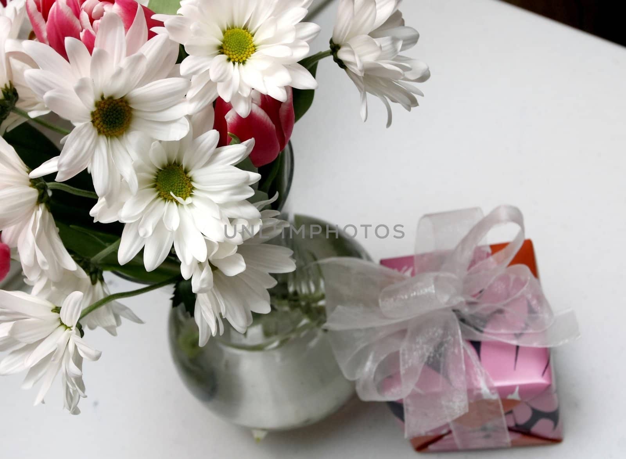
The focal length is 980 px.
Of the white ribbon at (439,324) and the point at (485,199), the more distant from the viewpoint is the point at (485,199).
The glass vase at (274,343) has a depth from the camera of 56.1 cm.
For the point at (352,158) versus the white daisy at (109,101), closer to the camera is the white daisy at (109,101).
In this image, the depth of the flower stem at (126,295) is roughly 43.2 cm.
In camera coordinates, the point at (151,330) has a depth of 67.4 cm.
